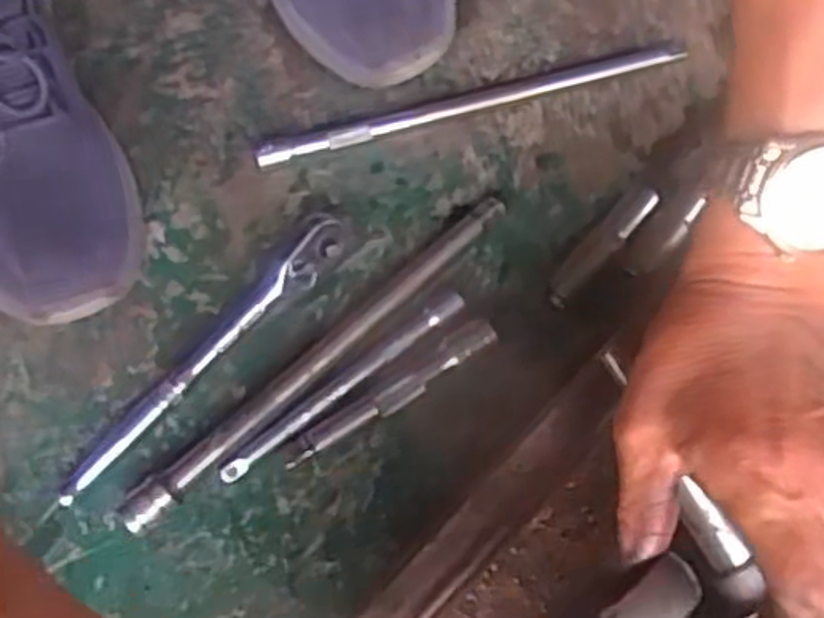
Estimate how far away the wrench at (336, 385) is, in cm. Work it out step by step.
Opposite edges: (220, 480), (459, 294)
True span parallel to the image plane ≈ 15.6 cm
Span in pixels = √((459 − 220)² + (480 − 294)²) = 303 px
Focal length ≈ 980 px
Distance from the camera = focal length × true span / span in pixels = 980 × 15.6 / 303 = 50.5 cm
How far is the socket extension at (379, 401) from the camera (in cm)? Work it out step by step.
Opposite edges: (286, 465), (492, 325)
True span parallel to the image plane ≈ 12.7 cm
Span in pixels = √((492 − 286)² + (465 − 325)²) = 249 px
Distance from the camera = focal length × true span / span in pixels = 980 × 12.7 / 249 = 50.0 cm
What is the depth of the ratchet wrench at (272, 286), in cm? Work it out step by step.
Opposite edges: (341, 218), (68, 506)
True span parallel to the image plane ≈ 20.6 cm
Span in pixels = √((341 − 68)² + (506 − 218)²) = 397 px
Distance from the camera = focal length × true span / span in pixels = 980 × 20.6 / 397 = 50.9 cm
